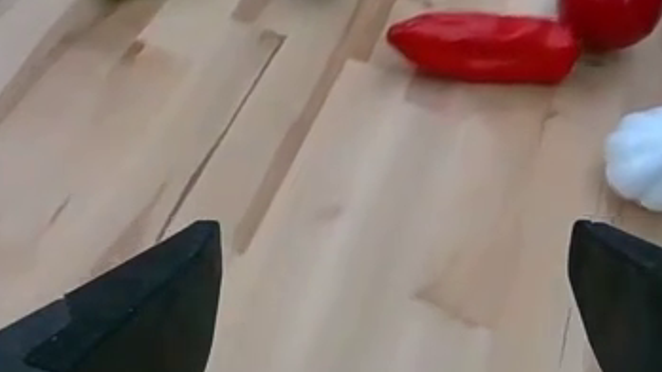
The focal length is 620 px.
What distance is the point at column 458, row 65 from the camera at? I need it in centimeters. I'd say 38.5 cm.
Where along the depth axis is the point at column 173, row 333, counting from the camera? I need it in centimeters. Looks like 8.6 cm.
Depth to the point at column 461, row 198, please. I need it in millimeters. Approximately 351 mm.
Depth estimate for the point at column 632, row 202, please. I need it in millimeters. Depth: 358 mm.
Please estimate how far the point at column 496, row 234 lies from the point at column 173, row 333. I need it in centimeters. Around 27.7 cm, point to point.
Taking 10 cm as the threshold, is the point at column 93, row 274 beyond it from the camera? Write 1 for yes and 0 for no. 1
